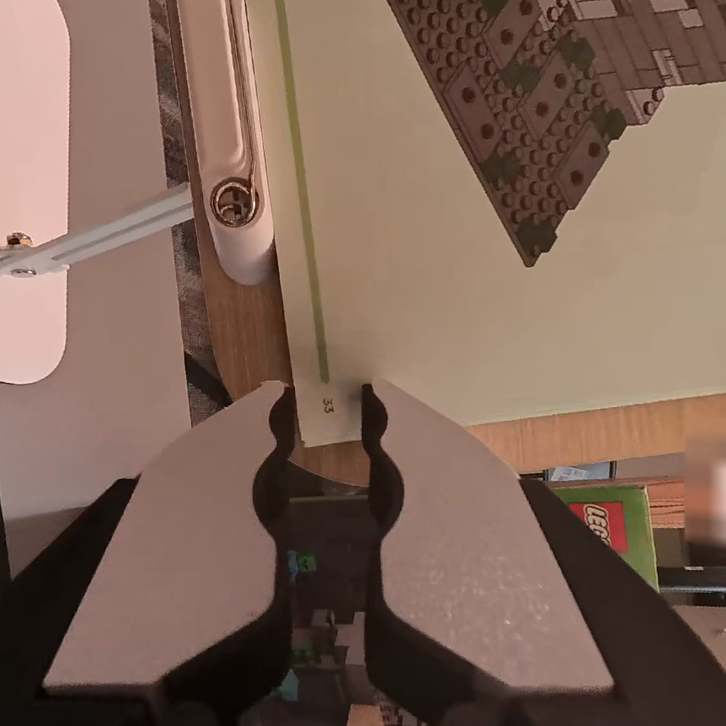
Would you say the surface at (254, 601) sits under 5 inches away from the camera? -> yes
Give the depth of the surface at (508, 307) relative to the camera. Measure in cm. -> 14.9
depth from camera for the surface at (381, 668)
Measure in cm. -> 7.2
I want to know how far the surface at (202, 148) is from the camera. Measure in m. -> 0.130
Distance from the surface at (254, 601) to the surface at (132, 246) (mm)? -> 326
